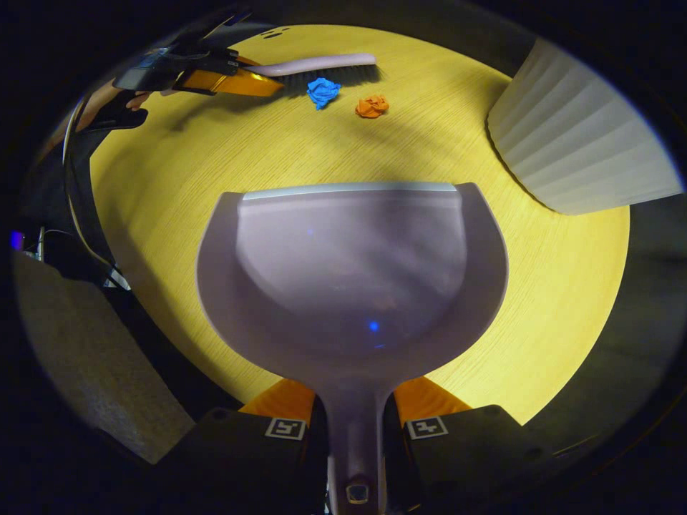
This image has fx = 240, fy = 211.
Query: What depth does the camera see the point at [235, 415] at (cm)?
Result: 6.4 cm
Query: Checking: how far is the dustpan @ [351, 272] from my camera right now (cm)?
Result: 17.4 cm
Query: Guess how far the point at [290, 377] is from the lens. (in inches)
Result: 4.3 in
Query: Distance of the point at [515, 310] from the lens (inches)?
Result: 6.8 in
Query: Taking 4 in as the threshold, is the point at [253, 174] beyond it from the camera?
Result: yes
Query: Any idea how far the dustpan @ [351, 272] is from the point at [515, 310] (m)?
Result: 0.170 m
